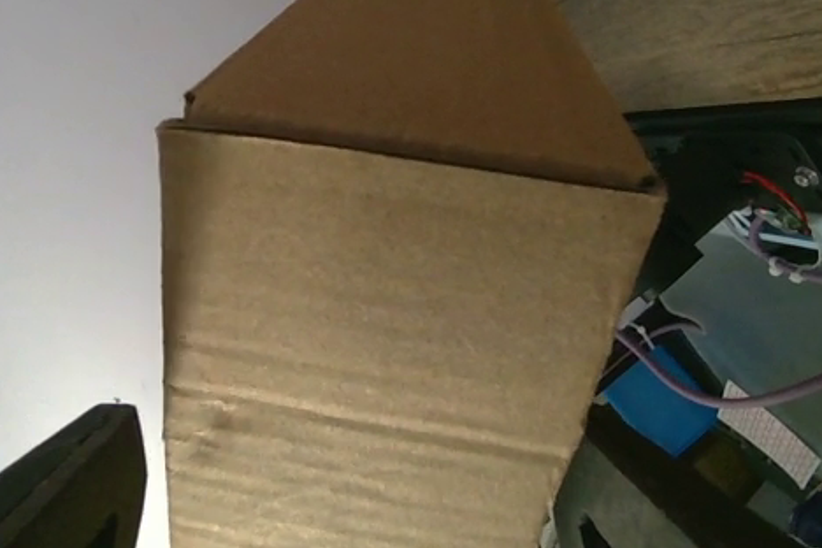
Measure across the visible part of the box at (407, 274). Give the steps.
Physical span ≈ 4.9 cm
Edges: (164, 274), (634, 274)
Apparent span = 634 - 164 = 470 px
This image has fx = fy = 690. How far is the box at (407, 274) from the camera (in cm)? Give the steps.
Distance = focal length · physical span / apparent span = 690 · 4.9 / 470 = 7.2 cm
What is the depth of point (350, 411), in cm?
7.9
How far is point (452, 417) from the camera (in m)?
0.078
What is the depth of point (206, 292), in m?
0.075
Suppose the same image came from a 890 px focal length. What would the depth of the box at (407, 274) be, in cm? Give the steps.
Distance = focal length · physical span / apparent span = 890 · 4.9 / 470 = 9.3 cm
